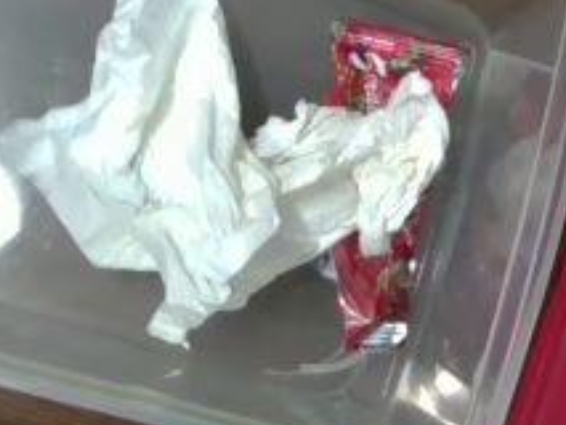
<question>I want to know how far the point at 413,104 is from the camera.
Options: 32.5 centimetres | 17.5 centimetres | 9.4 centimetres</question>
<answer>32.5 centimetres</answer>
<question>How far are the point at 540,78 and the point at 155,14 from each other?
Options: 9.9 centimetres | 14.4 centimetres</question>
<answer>14.4 centimetres</answer>
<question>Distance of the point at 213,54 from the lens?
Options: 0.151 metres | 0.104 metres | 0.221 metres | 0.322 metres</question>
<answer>0.322 metres</answer>
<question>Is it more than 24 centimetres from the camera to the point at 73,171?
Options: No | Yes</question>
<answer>Yes</answer>
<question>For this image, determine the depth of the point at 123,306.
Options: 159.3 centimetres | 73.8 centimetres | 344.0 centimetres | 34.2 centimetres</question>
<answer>34.2 centimetres</answer>
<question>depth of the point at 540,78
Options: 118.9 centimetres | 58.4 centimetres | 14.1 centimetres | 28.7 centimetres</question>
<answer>28.7 centimetres</answer>
